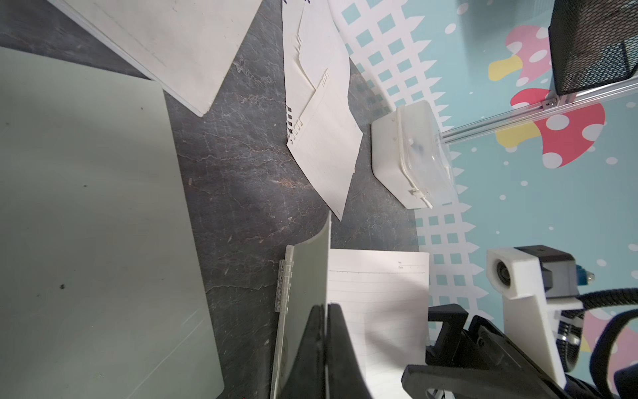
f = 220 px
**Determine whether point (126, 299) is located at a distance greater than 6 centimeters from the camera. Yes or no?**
Yes

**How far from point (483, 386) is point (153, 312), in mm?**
226

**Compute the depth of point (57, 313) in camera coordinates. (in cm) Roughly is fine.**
11

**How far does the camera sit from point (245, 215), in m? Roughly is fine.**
0.21

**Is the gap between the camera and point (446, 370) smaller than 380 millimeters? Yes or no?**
Yes

